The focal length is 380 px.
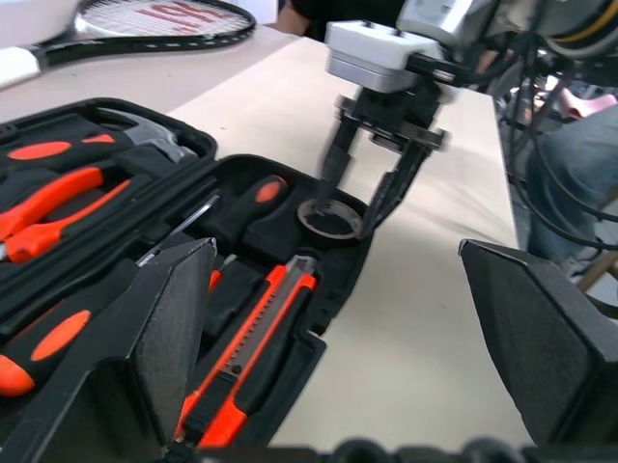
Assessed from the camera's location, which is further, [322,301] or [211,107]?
[211,107]

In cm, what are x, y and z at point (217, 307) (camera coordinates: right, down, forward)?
(-5.1, 4.2, 21.5)

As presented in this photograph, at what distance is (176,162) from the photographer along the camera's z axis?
0.304 metres

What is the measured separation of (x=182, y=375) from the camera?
0.252 ft

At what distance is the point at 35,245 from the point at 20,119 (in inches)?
6.12

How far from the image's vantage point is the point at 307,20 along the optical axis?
86.2 centimetres

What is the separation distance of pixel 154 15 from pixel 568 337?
671 millimetres

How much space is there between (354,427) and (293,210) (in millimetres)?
157

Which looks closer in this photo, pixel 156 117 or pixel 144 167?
pixel 144 167

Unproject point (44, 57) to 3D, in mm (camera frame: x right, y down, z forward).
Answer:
(-281, -188, 400)

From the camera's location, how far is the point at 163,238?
247mm

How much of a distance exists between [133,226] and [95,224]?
2.2cm

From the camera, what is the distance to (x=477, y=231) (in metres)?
0.348

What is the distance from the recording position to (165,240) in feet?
0.801

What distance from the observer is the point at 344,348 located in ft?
0.757

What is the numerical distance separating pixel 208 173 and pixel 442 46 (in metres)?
0.184

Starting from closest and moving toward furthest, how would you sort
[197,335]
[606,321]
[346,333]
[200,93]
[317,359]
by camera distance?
1. [606,321]
2. [197,335]
3. [317,359]
4. [346,333]
5. [200,93]

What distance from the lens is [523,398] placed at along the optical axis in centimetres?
7.5

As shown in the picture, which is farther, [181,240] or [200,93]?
[200,93]

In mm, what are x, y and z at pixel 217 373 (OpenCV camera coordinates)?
(-45, 70, 189)

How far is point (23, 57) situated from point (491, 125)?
59.1cm

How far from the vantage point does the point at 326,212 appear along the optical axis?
296 millimetres

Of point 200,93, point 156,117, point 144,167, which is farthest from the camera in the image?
point 200,93
